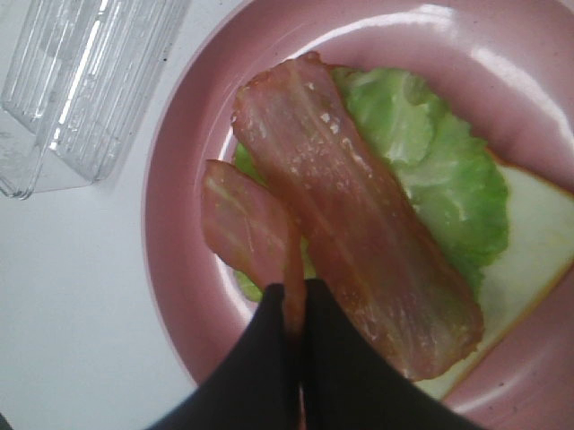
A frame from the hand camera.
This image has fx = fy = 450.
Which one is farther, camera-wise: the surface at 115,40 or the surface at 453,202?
The surface at 115,40.

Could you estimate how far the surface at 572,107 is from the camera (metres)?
Approximately 0.156 m.

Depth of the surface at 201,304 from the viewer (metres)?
Approximately 0.223 m.

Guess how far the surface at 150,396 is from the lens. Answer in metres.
Approximately 0.265 m.

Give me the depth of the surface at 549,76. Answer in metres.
Approximately 0.159 m.

